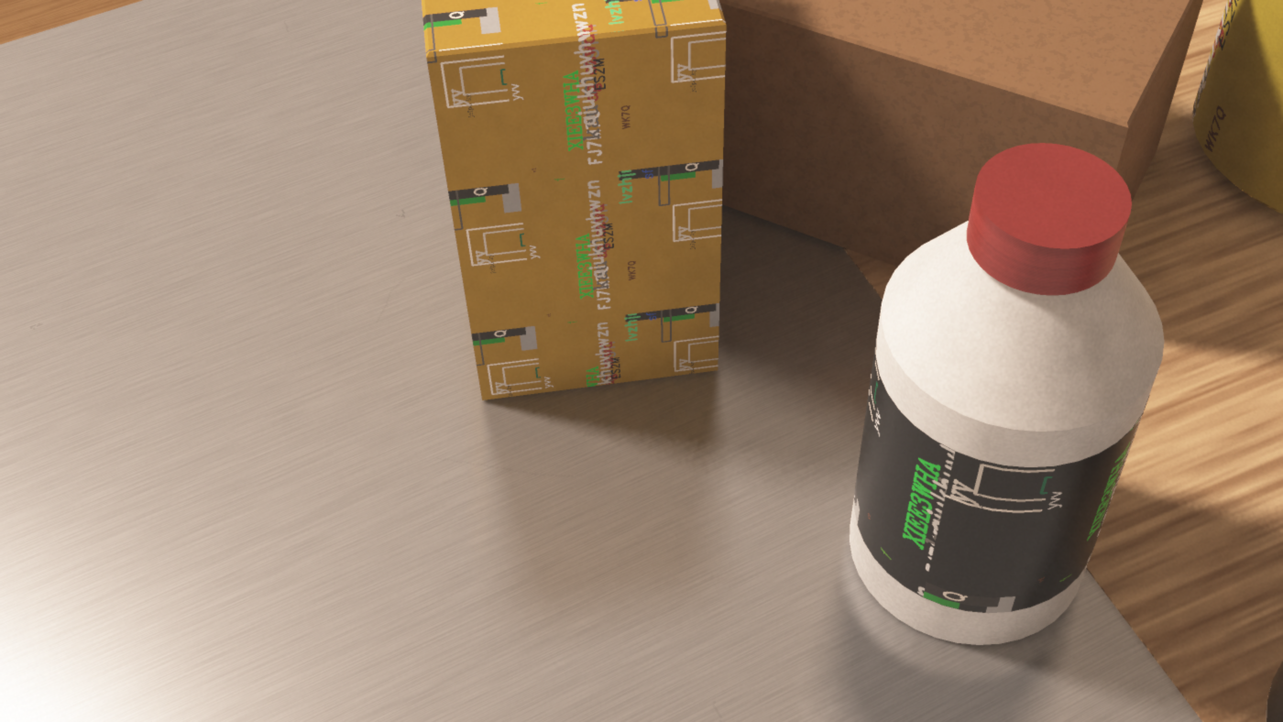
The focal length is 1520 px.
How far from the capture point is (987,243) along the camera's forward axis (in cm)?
29.8

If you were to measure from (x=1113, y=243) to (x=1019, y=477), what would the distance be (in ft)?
0.181

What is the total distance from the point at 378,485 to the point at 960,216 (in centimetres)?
17.7

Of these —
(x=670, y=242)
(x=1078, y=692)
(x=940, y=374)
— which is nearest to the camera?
(x=940, y=374)

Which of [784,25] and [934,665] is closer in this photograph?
[934,665]

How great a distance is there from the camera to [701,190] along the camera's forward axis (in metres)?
0.376

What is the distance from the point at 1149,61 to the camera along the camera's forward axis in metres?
0.394

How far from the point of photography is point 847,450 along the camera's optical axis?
0.411 metres

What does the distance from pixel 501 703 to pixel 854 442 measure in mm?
120

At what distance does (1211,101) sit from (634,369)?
0.200 meters

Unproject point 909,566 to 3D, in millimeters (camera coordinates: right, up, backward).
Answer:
(63, -48, -358)

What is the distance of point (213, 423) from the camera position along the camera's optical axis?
16.63 inches

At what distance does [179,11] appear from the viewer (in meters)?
0.546

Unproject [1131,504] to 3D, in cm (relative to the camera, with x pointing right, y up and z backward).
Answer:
(12.8, -3.7, -39.7)

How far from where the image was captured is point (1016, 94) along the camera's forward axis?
15.31 inches

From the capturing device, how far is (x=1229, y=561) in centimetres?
38.5
